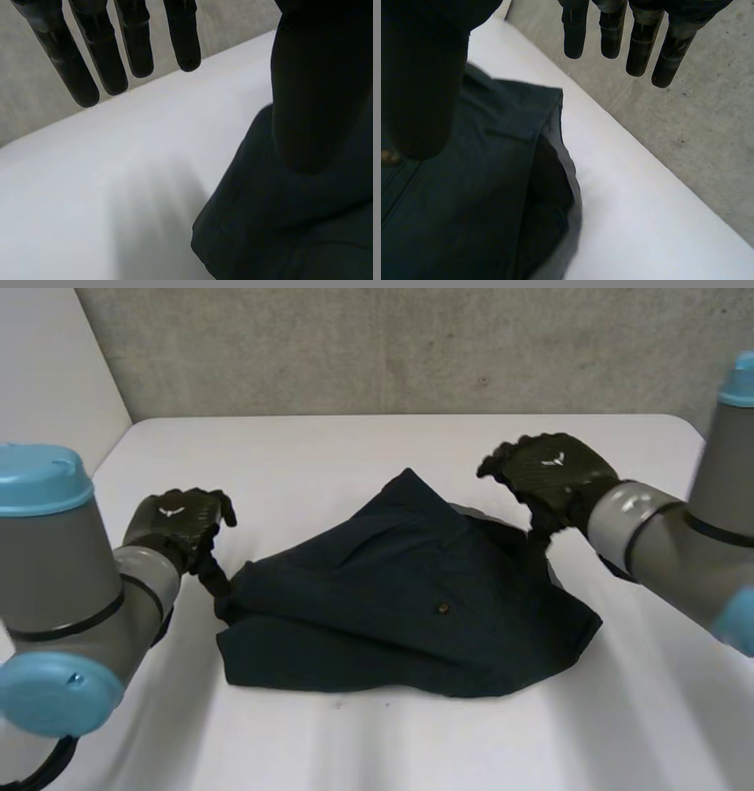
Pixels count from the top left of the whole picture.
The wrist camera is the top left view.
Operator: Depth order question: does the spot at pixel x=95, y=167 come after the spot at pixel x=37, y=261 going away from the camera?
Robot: Yes
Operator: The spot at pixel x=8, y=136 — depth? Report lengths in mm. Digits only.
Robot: 643
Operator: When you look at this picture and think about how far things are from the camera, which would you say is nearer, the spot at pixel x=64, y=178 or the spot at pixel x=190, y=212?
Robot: spot at pixel x=190, y=212
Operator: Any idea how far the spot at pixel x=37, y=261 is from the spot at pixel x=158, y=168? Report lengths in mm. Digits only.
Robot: 171
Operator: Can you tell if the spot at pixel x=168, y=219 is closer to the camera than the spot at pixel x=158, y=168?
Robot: Yes
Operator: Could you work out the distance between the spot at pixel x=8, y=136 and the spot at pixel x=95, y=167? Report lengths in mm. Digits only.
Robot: 357
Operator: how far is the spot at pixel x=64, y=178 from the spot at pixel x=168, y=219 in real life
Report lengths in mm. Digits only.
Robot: 217
